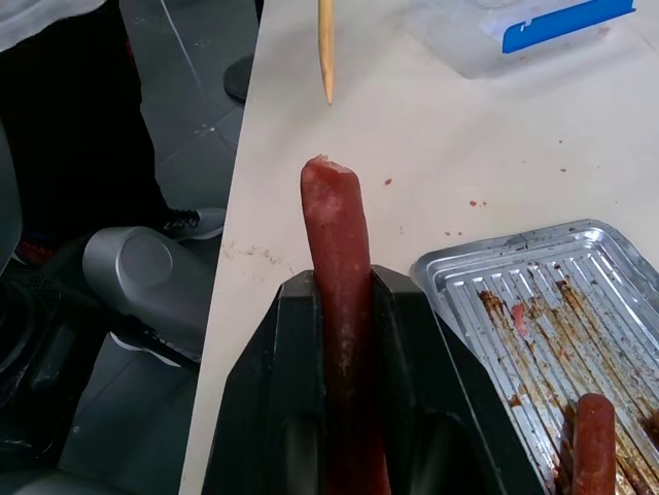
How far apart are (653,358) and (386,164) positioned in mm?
198

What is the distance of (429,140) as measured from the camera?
0.32 metres

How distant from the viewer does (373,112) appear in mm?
345

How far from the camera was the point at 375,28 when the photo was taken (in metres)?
0.43

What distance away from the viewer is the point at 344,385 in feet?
0.25

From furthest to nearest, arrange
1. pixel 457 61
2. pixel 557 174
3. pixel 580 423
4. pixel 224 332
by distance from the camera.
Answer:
pixel 457 61 → pixel 557 174 → pixel 224 332 → pixel 580 423

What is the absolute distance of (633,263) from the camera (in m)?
0.24

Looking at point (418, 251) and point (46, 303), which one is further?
point (46, 303)

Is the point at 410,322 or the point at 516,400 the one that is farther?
the point at 516,400

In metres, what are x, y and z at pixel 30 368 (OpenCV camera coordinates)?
(-0.213, 0.090, 0.293)

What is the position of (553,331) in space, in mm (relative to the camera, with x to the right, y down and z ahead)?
(126, 47, 221)

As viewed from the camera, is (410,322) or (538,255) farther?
(538,255)

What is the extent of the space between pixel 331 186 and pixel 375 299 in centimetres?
2.7

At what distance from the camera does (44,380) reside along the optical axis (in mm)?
300

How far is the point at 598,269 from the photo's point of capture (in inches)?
9.44

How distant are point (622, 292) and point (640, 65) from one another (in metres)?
0.26

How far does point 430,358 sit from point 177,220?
120.5 cm

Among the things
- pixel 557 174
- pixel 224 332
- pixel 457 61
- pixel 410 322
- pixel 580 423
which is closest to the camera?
pixel 410 322

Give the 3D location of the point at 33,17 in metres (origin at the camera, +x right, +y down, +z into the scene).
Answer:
(-0.293, -0.231, 0.409)

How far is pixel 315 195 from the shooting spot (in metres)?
0.09

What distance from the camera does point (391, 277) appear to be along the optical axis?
3.38 inches

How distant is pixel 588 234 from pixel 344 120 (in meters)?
0.20

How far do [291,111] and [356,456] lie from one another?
1.047 feet
